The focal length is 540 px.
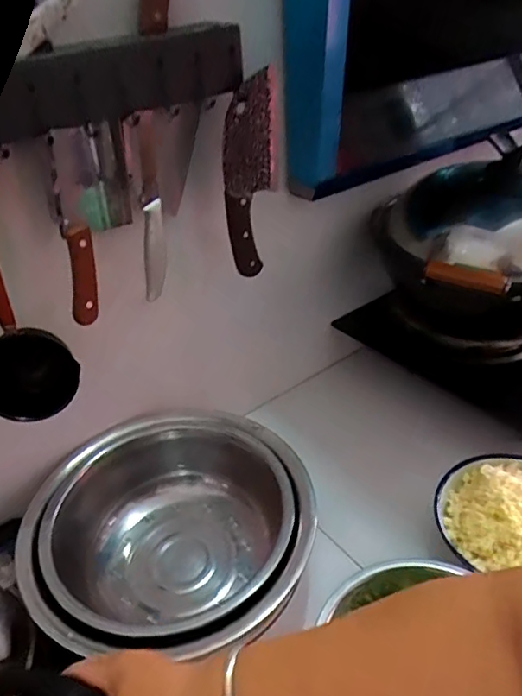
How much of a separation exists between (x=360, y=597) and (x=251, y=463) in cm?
20.6

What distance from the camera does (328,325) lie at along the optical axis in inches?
36.79

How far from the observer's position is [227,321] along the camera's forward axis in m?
0.93

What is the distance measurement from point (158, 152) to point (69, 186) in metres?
0.12

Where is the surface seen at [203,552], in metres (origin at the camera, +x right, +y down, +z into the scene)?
(-0.076, 0.270, 0.710)

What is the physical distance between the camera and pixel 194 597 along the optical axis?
68.8 centimetres

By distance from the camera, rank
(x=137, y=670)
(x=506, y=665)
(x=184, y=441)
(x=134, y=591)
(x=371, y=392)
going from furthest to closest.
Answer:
(x=371, y=392), (x=184, y=441), (x=134, y=591), (x=137, y=670), (x=506, y=665)

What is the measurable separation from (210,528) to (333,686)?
0.43m

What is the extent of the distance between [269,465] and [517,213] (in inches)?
17.83

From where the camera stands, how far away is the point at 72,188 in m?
0.51

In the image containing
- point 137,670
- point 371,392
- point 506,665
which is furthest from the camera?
point 371,392

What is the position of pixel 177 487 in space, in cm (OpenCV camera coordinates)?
(-11.3, 19.0, 73.2)

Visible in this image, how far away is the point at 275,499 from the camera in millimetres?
690

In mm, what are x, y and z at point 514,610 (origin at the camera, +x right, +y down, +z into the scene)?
(130, 135, 278)

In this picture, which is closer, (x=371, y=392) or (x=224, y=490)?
(x=224, y=490)

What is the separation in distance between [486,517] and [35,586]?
502 millimetres

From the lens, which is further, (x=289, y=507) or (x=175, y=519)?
(x=175, y=519)

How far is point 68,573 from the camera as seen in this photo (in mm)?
582

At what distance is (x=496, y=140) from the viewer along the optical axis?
0.74 meters

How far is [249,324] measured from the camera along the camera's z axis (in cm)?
94.0

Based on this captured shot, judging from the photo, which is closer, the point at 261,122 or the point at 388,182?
the point at 261,122

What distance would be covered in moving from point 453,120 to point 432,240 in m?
2.07

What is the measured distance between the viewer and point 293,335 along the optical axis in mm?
951
